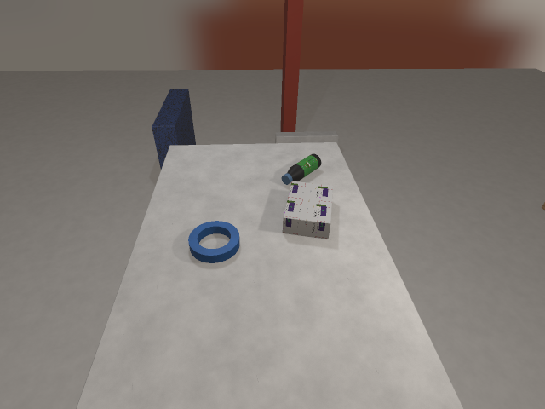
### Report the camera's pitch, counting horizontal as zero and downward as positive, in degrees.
37 degrees

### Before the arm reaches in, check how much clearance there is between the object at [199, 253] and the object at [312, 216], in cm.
11 cm

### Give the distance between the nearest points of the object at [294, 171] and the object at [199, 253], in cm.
24 cm

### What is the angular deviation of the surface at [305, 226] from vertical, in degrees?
0 degrees

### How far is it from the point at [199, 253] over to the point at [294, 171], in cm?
38 cm

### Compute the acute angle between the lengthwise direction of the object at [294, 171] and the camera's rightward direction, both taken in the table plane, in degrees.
49 degrees

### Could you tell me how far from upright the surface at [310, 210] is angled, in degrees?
90 degrees

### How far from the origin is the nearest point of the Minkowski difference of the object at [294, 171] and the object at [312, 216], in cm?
4 cm

